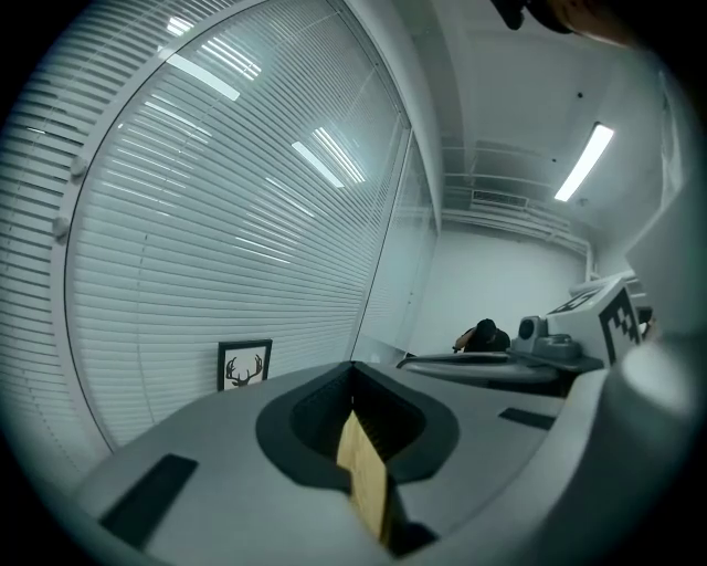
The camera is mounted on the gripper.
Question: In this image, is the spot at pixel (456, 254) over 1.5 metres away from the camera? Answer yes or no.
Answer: Yes.

